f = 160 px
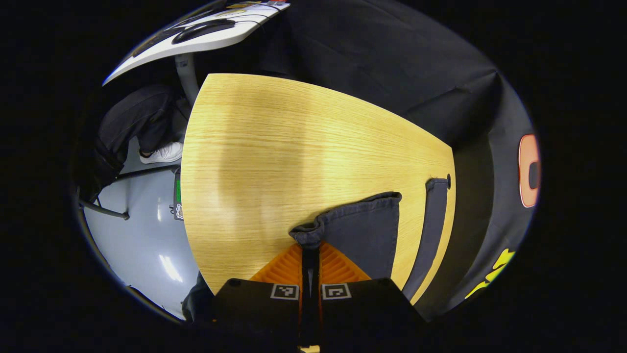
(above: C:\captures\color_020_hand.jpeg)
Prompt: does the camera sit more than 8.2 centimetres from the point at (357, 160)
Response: Yes

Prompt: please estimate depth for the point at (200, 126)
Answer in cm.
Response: Approx. 10.7 centimetres

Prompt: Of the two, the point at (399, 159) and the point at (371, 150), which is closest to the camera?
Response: The point at (371, 150)

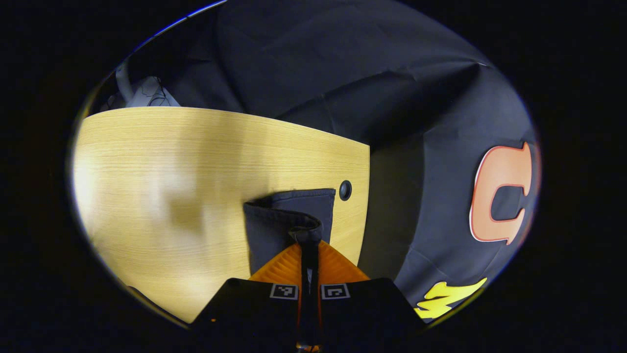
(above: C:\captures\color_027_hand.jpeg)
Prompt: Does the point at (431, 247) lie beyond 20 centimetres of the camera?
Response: Yes

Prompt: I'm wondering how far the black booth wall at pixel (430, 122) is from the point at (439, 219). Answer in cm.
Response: Approx. 31.2 centimetres

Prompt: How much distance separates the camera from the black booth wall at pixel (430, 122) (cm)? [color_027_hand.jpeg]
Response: Approx. 32.3 centimetres

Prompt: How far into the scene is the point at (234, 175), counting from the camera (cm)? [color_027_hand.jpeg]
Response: Approx. 21.6 centimetres

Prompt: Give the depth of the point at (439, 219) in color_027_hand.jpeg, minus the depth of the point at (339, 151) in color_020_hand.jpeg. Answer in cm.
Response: 15.1 centimetres

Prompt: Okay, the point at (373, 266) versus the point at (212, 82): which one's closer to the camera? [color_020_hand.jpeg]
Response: The point at (212, 82)

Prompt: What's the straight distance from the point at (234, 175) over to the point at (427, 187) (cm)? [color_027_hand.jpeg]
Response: Approx. 46.1 centimetres

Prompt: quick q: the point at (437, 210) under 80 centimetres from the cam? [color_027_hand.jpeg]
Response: Yes

